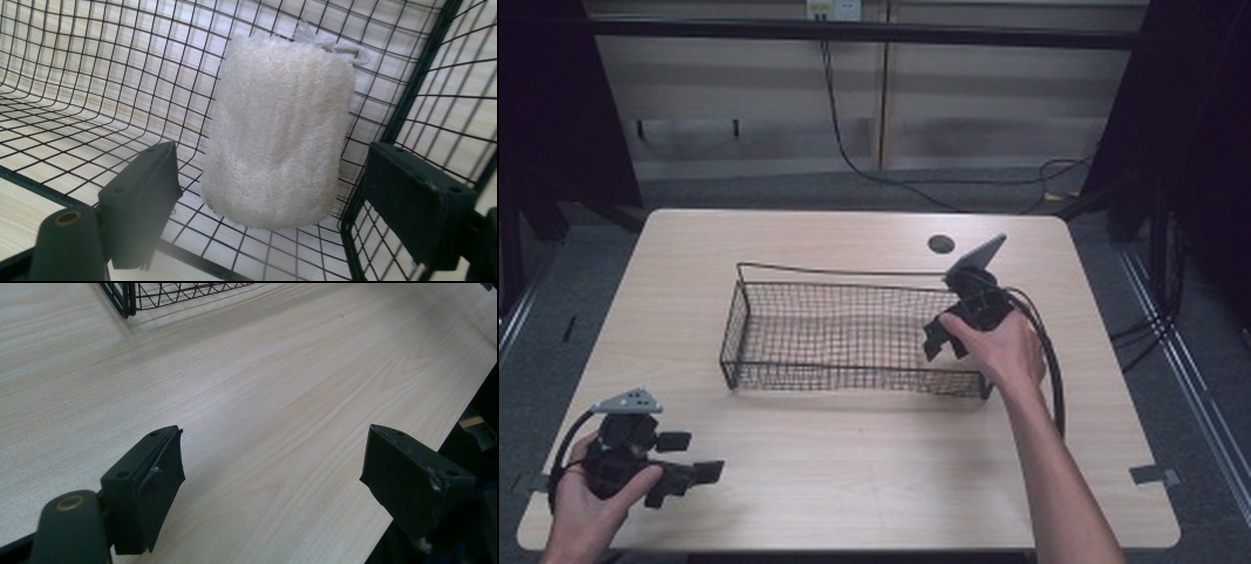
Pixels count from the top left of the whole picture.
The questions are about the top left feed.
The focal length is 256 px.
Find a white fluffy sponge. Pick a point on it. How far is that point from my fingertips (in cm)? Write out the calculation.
Where the fingertips would meet: at (268, 155), depth ≈ 11.2 cm
White fluffy sponge: at (279, 135), depth ≈ 9.9 cm
Ahead = object depth - fingertip depth = 9.9 - 11.2 = -1.3 cm
Right of the fingertips ≈ 0.3 cm
Down from the fingertips ≈ -0.8 cm
Straight-line distance = √(ahead² + right² + down²) = √((-1.3)² + 0.3² + (-0.8)²) = 1.6 cm
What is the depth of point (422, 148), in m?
0.14
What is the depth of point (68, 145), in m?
0.20
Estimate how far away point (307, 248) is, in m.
0.17
